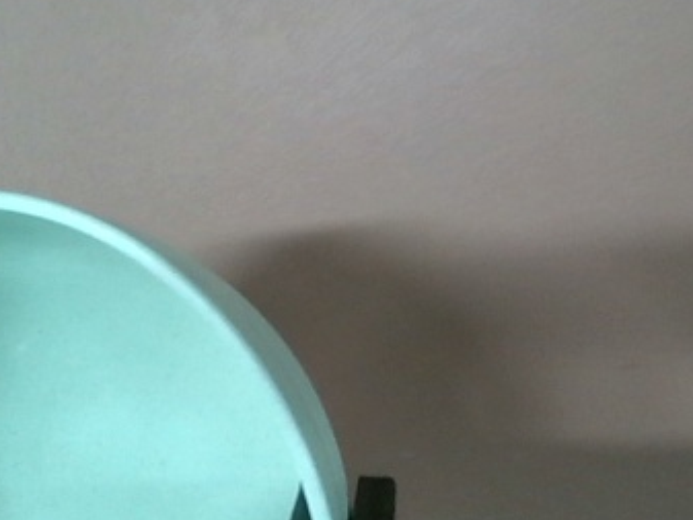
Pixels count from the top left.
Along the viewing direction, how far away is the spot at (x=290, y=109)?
Close to 0.231 m.

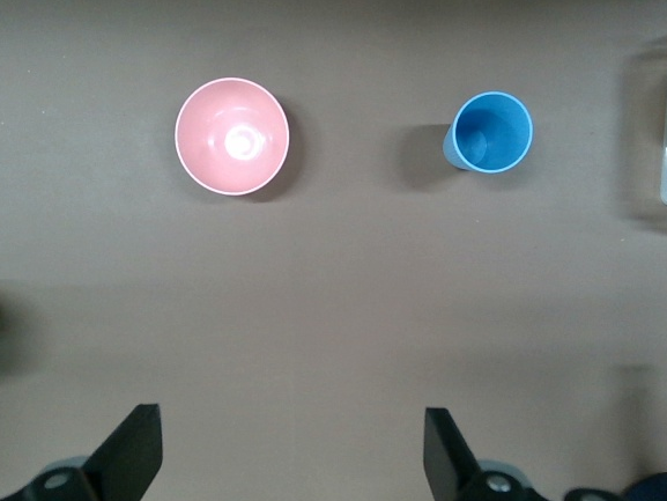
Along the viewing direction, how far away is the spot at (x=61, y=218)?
Close to 0.592 m.

